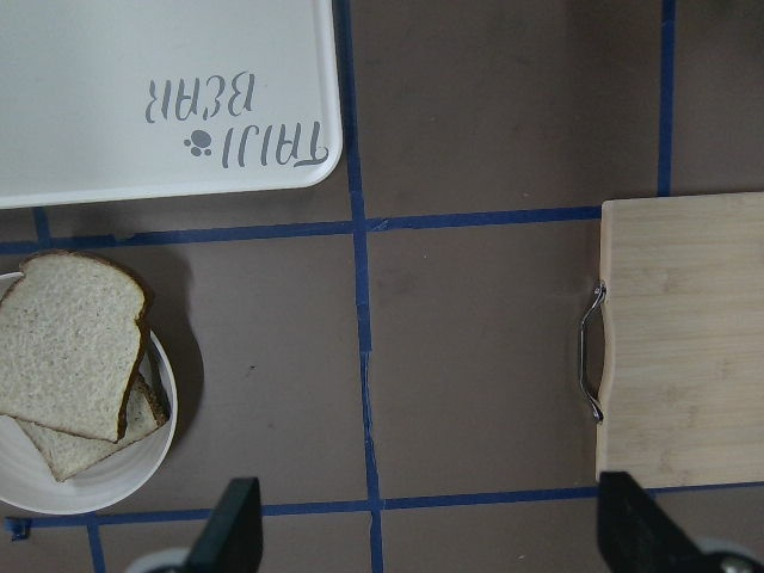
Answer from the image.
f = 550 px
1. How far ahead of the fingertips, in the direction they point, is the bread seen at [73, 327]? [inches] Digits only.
9.5
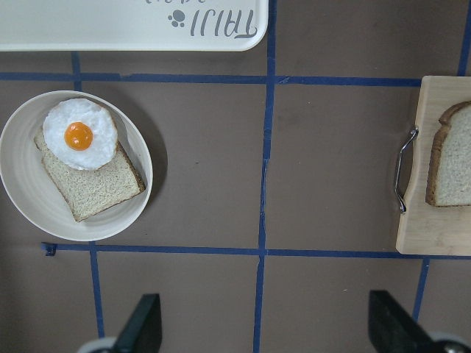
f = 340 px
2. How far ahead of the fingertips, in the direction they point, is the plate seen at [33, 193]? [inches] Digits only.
12.0
